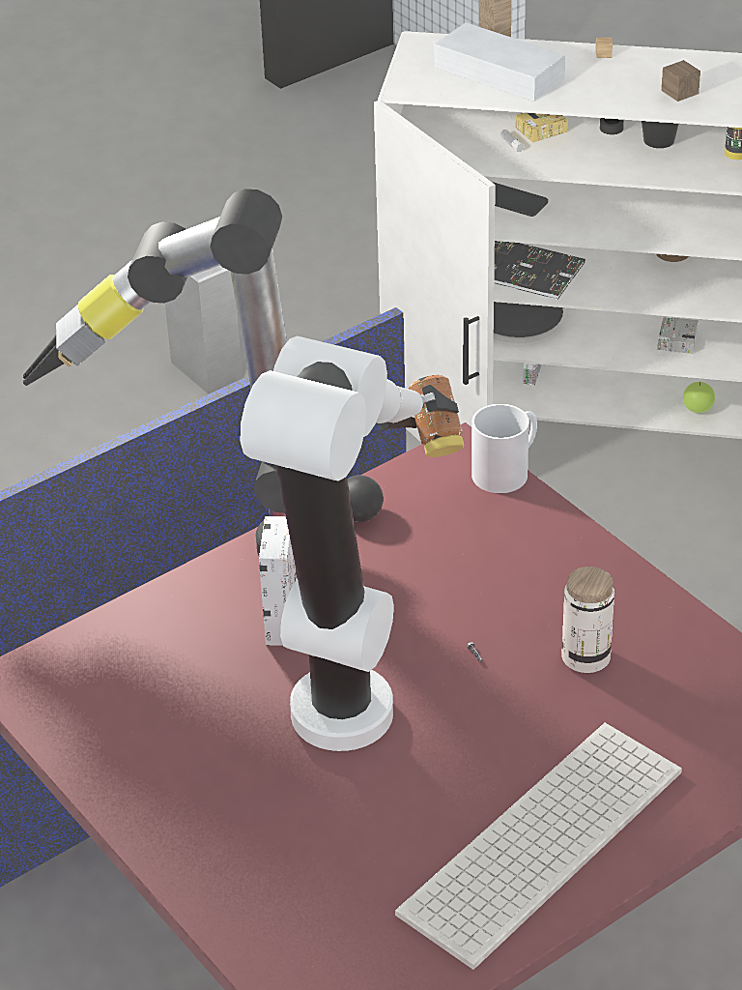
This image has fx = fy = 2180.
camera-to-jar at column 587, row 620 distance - 10ft.
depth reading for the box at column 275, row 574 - 10ft.
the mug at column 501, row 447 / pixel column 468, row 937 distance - 3ft.
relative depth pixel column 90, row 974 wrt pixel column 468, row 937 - 3ft.
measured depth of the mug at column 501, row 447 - 11ft.
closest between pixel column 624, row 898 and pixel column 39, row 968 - Pixel column 624, row 898.
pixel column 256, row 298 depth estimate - 10ft.
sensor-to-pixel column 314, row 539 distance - 9ft.
